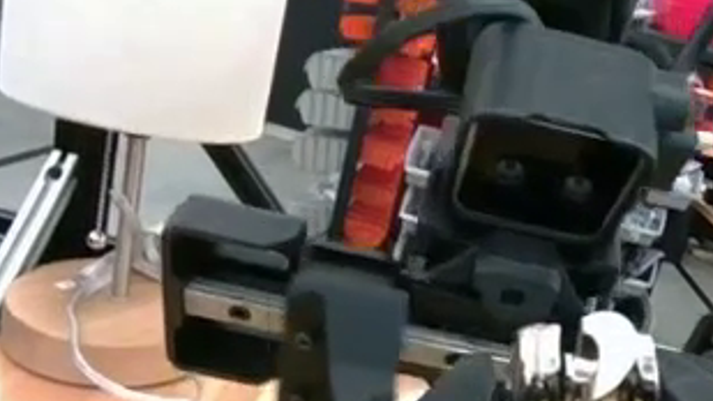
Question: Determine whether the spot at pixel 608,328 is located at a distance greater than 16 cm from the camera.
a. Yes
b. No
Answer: b

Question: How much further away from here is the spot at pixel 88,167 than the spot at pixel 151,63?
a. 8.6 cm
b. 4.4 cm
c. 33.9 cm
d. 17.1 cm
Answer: d

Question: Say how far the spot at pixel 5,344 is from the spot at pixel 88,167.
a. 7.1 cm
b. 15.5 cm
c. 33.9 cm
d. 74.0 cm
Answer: b

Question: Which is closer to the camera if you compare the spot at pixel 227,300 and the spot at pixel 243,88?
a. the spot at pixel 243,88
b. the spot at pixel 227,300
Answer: b

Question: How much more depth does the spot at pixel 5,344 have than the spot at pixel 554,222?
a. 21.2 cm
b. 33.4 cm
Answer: b

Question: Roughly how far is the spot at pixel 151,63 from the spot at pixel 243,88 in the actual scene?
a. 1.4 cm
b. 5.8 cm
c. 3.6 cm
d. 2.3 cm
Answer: b

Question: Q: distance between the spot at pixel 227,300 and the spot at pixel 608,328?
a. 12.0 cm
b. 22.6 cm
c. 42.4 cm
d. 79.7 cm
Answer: a

